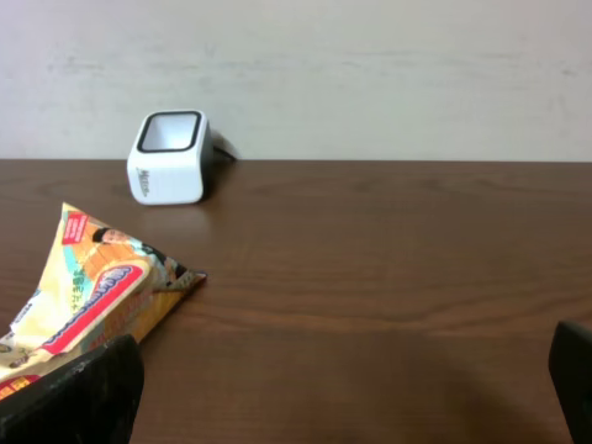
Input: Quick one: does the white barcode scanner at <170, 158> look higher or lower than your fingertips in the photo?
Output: higher
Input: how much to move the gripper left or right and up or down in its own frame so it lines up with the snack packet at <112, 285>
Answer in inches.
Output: left 6.5in and down 3.6in
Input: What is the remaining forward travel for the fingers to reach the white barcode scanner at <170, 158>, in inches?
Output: about 15.0in
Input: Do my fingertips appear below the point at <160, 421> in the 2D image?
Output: no
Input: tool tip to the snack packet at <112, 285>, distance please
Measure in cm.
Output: about 25.3cm
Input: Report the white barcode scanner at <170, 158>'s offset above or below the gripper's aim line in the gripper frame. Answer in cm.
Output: down 5.6cm
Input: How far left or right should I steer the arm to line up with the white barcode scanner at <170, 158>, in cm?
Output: left 19.8cm
